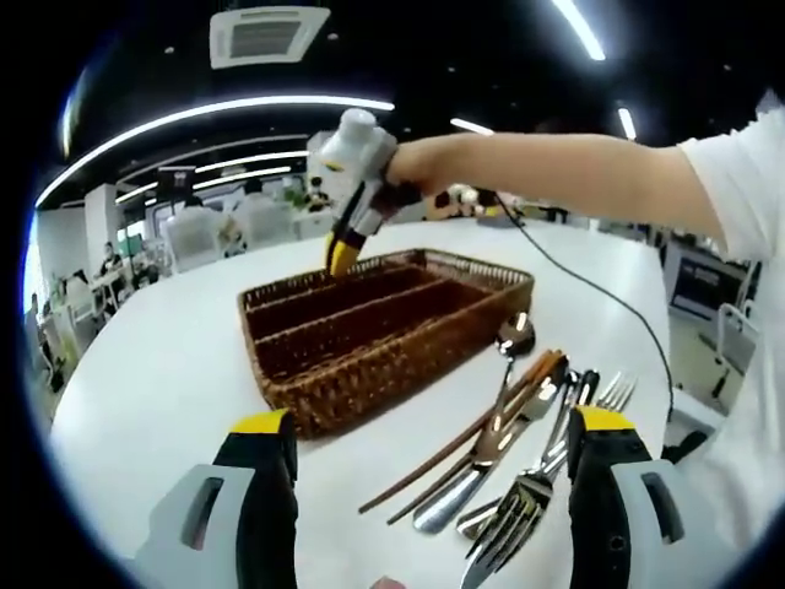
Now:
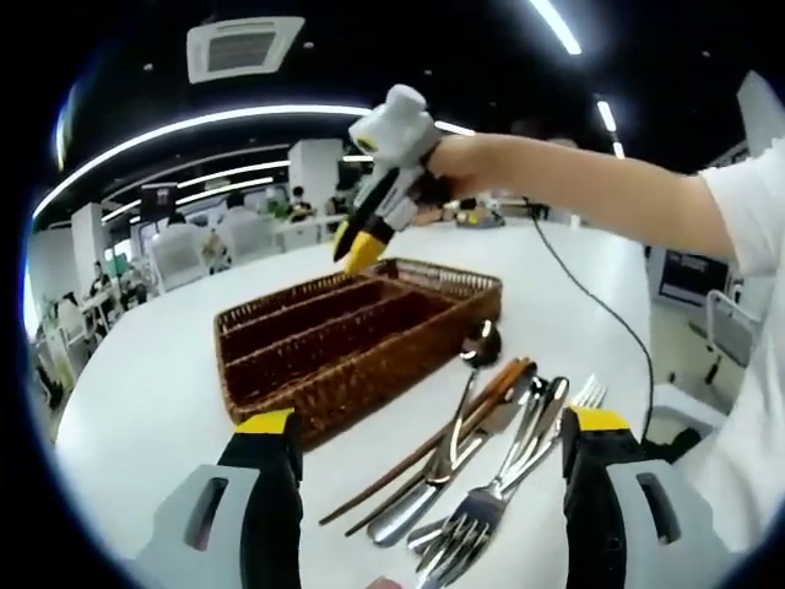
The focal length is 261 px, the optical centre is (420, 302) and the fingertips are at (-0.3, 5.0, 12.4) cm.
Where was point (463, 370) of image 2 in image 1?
[500, 358]
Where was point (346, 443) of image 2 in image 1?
[389, 424]
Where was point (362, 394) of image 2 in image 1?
[403, 376]
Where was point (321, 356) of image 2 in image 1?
[355, 338]
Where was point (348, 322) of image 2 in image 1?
[384, 305]
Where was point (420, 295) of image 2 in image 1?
[455, 283]
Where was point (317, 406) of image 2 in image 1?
[359, 387]
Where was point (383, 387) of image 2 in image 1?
[425, 370]
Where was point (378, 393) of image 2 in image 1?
[419, 376]
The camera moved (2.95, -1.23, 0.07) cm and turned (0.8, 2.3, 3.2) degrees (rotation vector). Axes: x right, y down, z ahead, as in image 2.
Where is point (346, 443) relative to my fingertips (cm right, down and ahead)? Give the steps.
In image 1: (389, 424)
Lens distortion: too large to triangulate
Estimated depth ~ 17.1 cm
Right of the camera ~ -5.6 cm
Down from the camera ~ 10.6 cm
Offset = (right, down, depth) - fingertips = (-5.6, 10.6, 17.1) - (-0.3, 5.0, 12.4) = (-5.3, 5.6, 4.7) cm
Between the fingers? no
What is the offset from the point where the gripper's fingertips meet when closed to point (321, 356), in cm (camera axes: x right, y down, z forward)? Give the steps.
In image 1: (355, 338)
Lens distortion: too large to triangulate
Estimated depth ~ 25.6 cm
Right of the camera ~ -10.4 cm
Down from the camera ~ 5.6 cm
Offset = (right, down, depth) - fingertips = (-10.4, 5.6, 25.6) - (-0.3, 5.0, 12.4) = (-10.1, 0.6, 13.2) cm
Between the fingers? no
